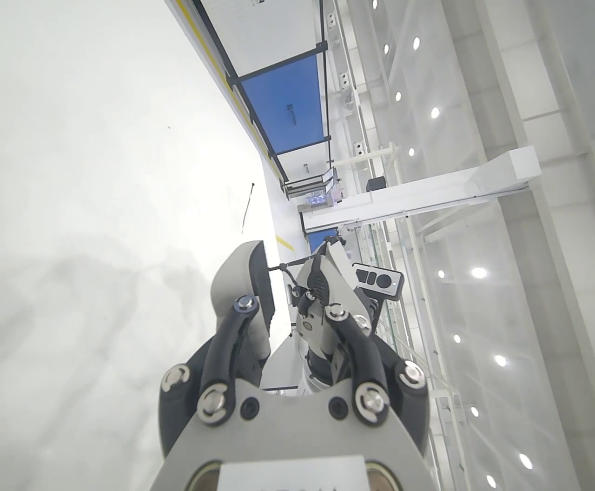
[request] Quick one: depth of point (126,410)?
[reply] 0.16 m.
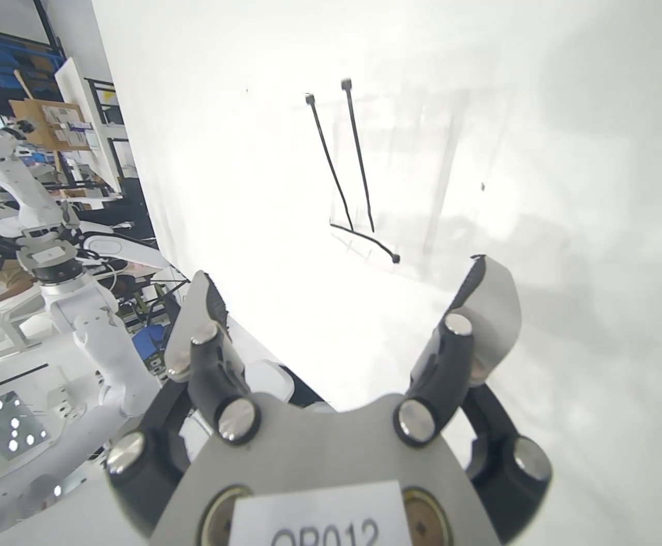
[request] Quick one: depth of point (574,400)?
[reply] 0.13 m.
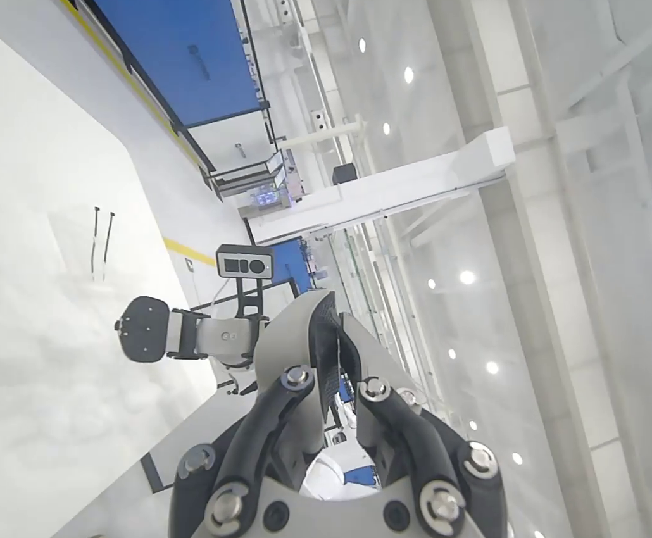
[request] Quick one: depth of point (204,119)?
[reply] 2.35 m.
